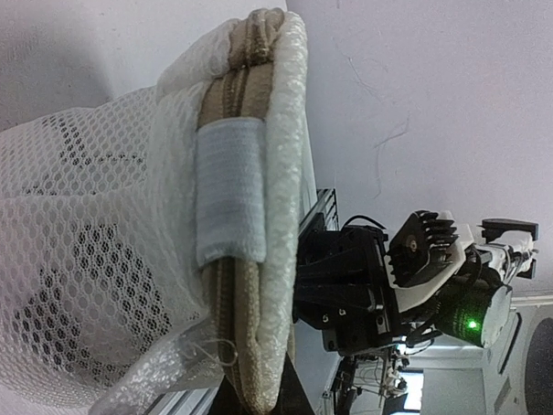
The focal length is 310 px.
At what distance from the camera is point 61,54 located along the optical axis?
16.6 centimetres

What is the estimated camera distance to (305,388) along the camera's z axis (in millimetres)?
626

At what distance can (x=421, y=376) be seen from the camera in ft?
15.20

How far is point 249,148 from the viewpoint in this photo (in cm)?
7.7

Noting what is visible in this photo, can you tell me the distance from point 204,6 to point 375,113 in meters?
0.45

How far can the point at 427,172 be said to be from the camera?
65.2 centimetres

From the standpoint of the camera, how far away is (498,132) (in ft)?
1.82

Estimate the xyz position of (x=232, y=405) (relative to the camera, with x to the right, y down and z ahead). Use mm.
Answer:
(-10, 46, 62)

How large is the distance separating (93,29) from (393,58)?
1.930 feet

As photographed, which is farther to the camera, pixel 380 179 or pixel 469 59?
pixel 380 179

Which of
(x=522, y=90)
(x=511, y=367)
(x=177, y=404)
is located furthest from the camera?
(x=511, y=367)

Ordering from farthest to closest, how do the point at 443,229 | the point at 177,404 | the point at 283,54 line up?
the point at 177,404
the point at 443,229
the point at 283,54

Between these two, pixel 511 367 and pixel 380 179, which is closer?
pixel 380 179

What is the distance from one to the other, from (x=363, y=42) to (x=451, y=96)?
0.22 meters

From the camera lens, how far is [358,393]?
2.99 m

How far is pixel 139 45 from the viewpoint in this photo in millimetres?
235

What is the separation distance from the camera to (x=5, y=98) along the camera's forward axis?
0.433 feet

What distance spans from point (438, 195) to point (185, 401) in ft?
2.14

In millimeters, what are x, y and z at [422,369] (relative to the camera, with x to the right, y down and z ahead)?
(2682, 2948, 4743)

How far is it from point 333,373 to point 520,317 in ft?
14.93

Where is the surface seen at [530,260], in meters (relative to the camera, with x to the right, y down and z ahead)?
(0.403, 0.085, 0.377)

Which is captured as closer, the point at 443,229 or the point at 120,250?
the point at 120,250

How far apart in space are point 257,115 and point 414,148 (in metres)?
0.65
